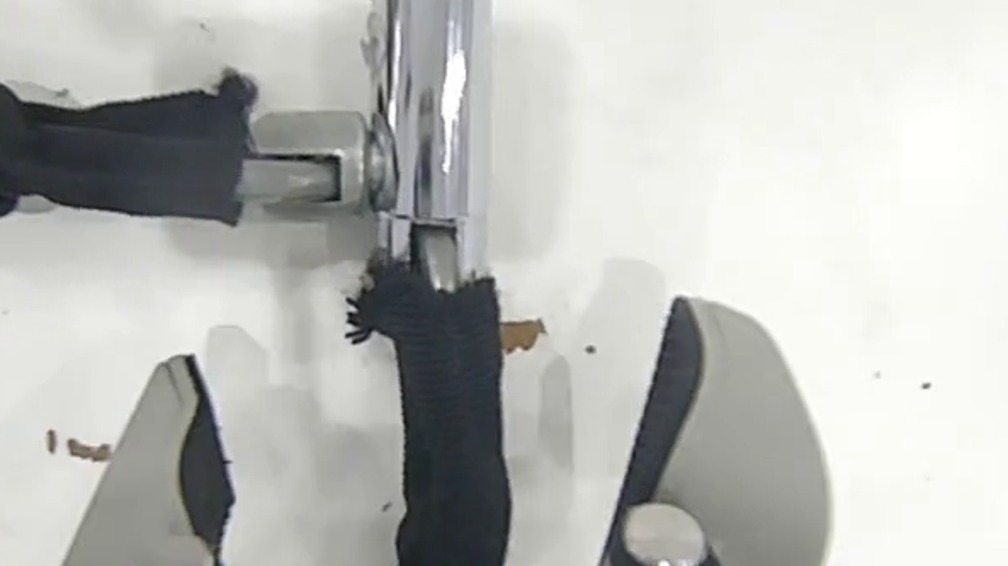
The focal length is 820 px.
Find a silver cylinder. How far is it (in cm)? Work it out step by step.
Position in the image: (425, 31)
Opposite edges: (378, 133), (488, 136)
Span in the image = √((488 − 378)² + (136 − 133)²) = 110 px
Actual span ≈ 1.6 cm
Depth = focal length × actual span / span in the image = 820 × 1.6 / 110 = 11.9 cm
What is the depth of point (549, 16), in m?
0.131
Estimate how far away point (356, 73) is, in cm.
13.2
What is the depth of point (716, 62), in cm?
13.2
